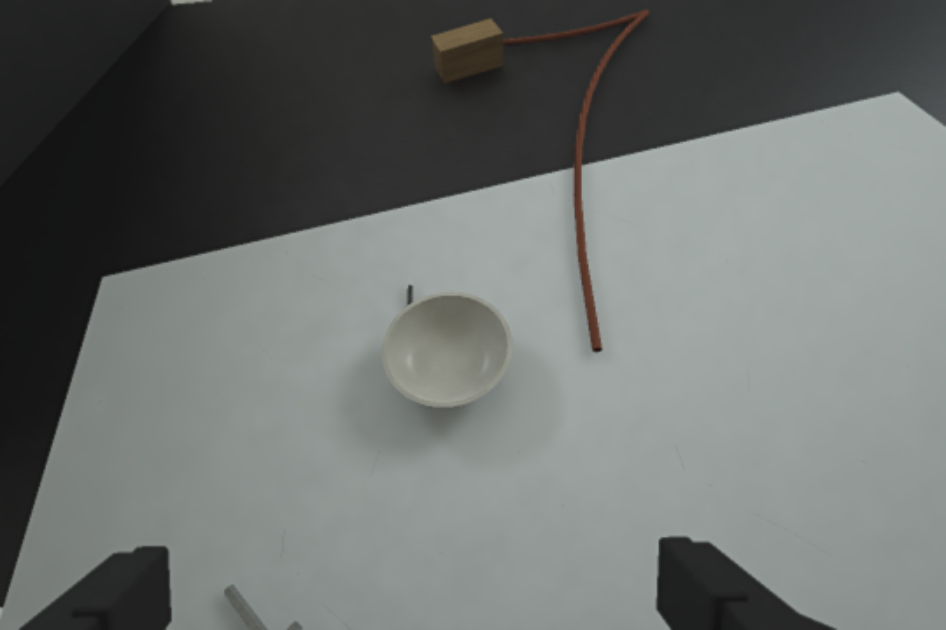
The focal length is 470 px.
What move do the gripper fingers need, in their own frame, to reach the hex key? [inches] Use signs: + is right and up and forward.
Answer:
-3.5, -4.3, 5.4
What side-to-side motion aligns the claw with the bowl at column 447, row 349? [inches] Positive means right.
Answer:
0.8
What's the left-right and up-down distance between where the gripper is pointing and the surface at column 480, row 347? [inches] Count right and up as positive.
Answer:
1.6, 0.7
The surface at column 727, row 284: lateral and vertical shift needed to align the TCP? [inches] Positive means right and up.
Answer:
8.2, 2.3
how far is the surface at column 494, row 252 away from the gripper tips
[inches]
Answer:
11.1
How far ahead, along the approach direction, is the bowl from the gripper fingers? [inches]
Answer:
8.5
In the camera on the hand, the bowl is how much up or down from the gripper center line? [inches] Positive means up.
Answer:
0.6
